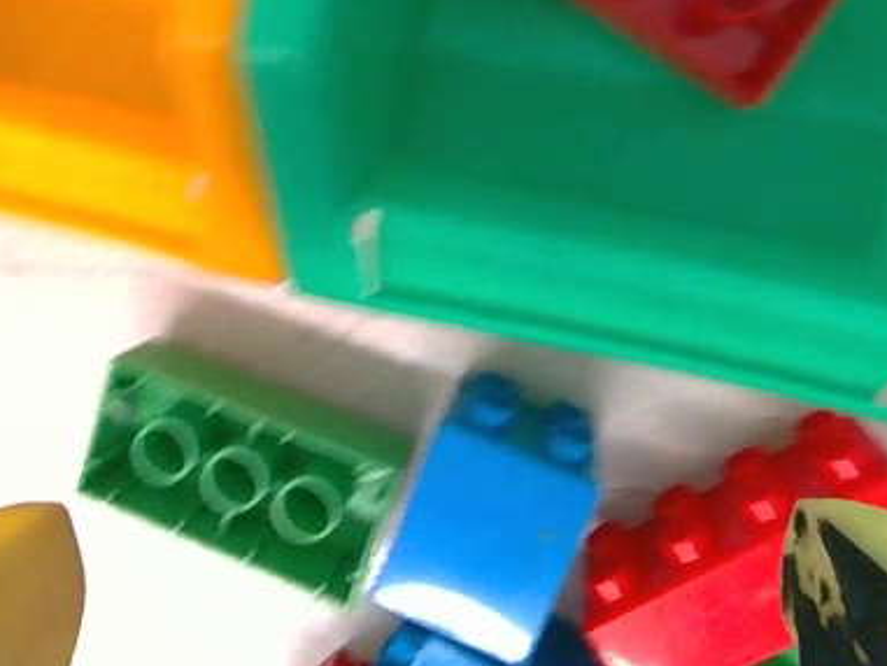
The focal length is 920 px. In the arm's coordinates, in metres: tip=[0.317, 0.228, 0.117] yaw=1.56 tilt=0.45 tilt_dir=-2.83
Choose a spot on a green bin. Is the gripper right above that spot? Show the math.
Green bin: pixel (613, 250)
Spot straight below the gripper: (497, 360)
Offset right in the picture ≈ 0.021 m
Offset up in the picture ≈ 0.026 m
Picture right, in the arm's axes = (cos(yaw), sin(yaw)) = (cos(1.56), sin(1.56)) = (0.011, 1.000)
Picture up, in the arm's axes = (-sin(yaw), cos(yaw)) = (-1.000, 0.011)
Move = offset right × picture right + offset up × picture up = 0.021 × (0.011, 1.000) + 0.026 × (-1.000, 0.011) = (-0.026, 0.021) m
Goal = tip + move = (0.317, 0.228) + (-0.026, 0.021) = (0.291, 0.249) m
Length of the move = √((-0.026)² + 0.021²) = 0.033 m
Lined up (within 0.02 m)? 0.033 ≥ 0.02, so no
